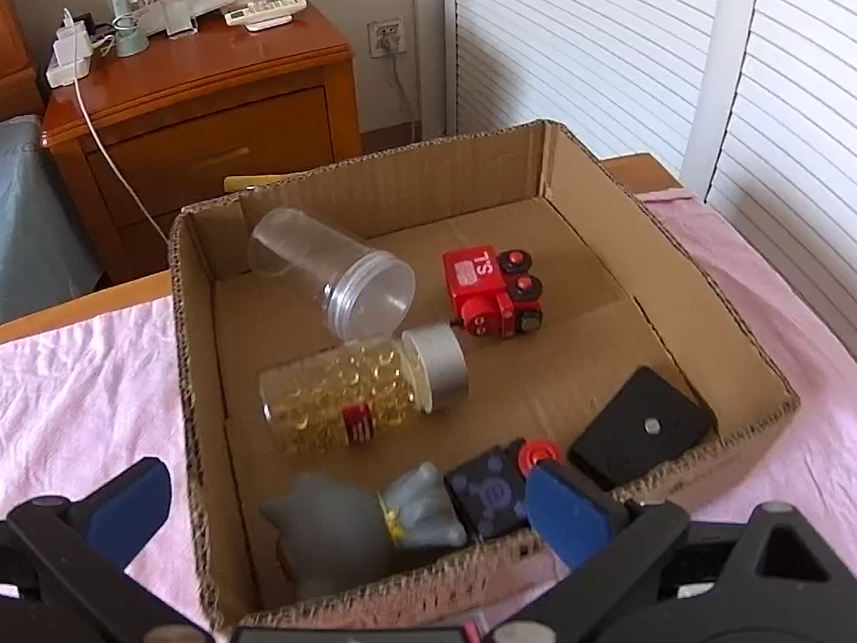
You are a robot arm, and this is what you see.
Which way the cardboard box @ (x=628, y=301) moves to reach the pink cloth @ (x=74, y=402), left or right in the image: left.
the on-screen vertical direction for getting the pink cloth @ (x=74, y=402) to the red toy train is up
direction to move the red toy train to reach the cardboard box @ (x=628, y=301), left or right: right
